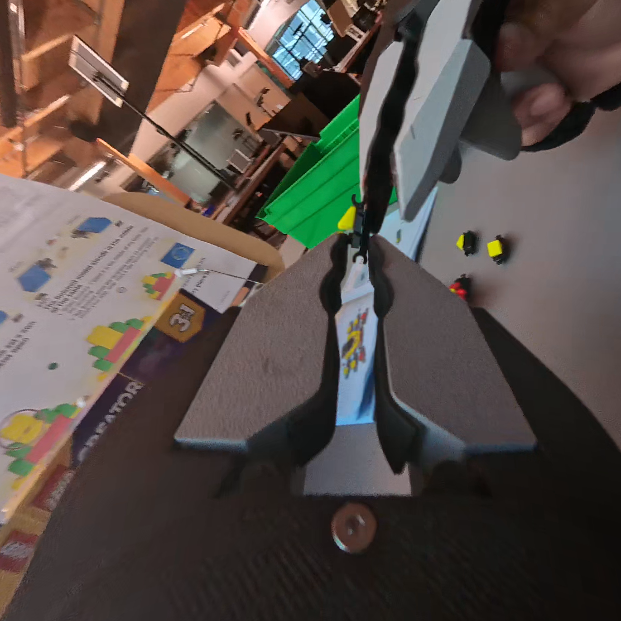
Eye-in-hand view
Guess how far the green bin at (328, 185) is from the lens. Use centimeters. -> 45.5 cm
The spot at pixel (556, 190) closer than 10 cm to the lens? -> nope
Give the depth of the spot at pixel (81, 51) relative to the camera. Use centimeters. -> 207.3 cm
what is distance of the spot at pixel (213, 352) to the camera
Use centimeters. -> 8.7 cm
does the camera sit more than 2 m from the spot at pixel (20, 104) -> yep
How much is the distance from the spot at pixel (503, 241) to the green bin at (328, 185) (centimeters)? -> 26.8 cm
